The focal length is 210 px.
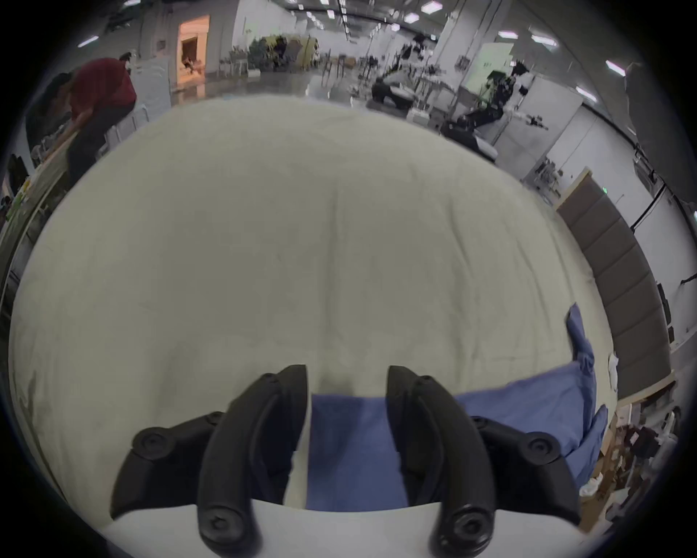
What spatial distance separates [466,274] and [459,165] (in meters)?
0.421

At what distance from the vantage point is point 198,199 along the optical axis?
0.630ft

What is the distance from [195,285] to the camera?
0.143 meters

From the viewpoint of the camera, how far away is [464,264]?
0.236 m

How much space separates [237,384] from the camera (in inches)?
4.58

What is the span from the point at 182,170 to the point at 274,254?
0.237m

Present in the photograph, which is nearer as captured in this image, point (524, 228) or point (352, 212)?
point (352, 212)

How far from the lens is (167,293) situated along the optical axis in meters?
0.132

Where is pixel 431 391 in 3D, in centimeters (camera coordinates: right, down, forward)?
(3.4, 4.6, 7.3)

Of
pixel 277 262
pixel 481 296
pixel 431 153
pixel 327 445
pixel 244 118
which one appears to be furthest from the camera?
pixel 431 153

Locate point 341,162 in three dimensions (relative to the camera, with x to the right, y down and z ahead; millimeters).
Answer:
(-11, -187, 294)

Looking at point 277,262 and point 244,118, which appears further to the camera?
point 244,118

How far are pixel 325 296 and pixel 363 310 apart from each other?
1.31 inches

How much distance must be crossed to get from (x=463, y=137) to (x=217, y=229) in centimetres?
248.0

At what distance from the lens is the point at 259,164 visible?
24.9cm

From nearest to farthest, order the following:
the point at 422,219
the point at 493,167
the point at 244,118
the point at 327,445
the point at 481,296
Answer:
the point at 327,445 < the point at 481,296 < the point at 422,219 < the point at 244,118 < the point at 493,167

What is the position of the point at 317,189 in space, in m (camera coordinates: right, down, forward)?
(-0.039, -0.114, 0.241)

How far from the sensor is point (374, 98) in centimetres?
256.9

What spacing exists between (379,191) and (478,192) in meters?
0.300

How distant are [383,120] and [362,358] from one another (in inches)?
27.18

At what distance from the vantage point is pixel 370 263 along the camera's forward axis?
19.8 centimetres

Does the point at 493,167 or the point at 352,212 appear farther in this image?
the point at 493,167

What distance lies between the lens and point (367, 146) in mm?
358
